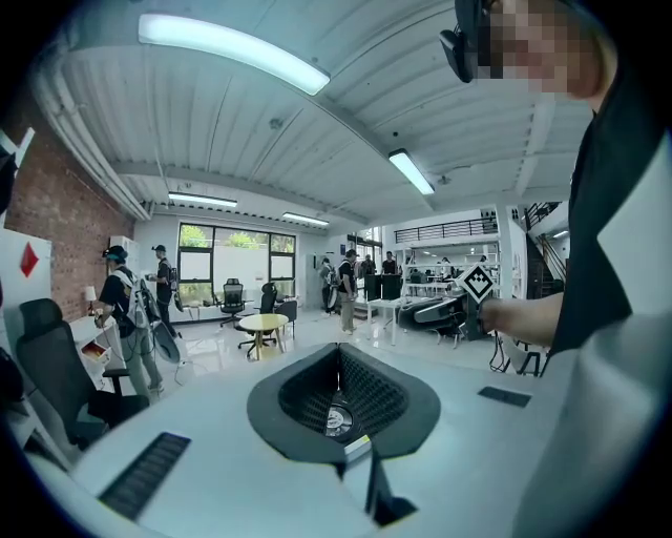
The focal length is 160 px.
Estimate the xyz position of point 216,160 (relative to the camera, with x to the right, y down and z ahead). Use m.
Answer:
(-1.796, -1.595, 1.776)

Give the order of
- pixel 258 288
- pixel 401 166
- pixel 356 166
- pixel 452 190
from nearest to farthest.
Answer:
pixel 401 166, pixel 356 166, pixel 452 190, pixel 258 288

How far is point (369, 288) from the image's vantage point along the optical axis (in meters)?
3.04

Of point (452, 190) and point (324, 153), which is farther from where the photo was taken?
point (452, 190)

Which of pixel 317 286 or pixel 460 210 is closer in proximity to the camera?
pixel 460 210

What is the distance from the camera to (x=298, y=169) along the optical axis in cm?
234.9

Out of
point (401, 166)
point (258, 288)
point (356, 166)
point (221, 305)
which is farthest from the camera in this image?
point (258, 288)

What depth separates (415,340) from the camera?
2817 millimetres

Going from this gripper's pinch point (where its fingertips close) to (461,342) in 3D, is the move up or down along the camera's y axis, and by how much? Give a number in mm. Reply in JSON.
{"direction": "down", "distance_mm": 1439}

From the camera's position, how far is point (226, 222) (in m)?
4.01

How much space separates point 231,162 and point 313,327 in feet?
12.33

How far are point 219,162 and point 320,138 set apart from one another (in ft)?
5.21

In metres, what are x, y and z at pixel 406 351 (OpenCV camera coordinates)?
(1.227, 1.490, 2.441)

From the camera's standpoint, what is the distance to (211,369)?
1.64m

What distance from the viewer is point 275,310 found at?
2600mm

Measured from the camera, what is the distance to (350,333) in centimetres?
339.9

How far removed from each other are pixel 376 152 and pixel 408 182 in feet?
4.12

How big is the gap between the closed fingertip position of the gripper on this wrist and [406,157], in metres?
2.12

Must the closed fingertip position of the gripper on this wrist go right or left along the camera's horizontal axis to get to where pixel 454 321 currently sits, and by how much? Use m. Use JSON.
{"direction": "right", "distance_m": 0.255}

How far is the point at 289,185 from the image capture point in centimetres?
281.8

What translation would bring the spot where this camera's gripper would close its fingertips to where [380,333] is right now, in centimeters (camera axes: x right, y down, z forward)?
(98.6, 146.9, 324.0)

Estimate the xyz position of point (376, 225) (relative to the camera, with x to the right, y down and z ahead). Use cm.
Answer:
(124.4, -127.8, 478.0)

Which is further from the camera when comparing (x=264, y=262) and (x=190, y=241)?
(x=264, y=262)

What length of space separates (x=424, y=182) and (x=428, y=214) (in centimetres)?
205.1

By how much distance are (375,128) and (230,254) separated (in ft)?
15.24

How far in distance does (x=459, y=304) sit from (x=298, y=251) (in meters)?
5.50

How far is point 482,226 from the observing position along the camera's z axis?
3.92 meters
